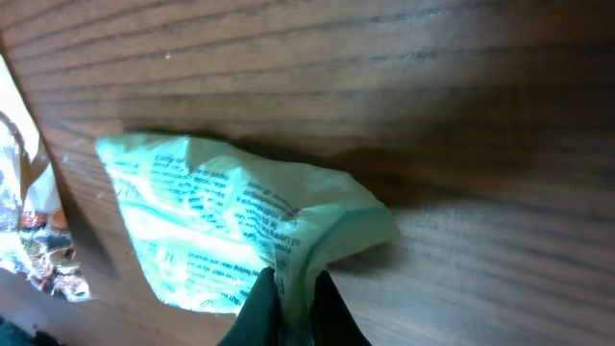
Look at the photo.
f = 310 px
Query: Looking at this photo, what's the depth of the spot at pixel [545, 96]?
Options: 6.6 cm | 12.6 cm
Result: 6.6 cm
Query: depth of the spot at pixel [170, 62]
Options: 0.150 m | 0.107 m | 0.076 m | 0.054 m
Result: 0.107 m
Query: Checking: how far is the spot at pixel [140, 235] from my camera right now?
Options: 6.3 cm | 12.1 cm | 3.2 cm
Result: 12.1 cm
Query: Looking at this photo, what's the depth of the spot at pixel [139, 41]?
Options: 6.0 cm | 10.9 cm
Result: 10.9 cm
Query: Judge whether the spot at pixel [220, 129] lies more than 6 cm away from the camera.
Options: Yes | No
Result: Yes
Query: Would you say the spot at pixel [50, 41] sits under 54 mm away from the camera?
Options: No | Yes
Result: No
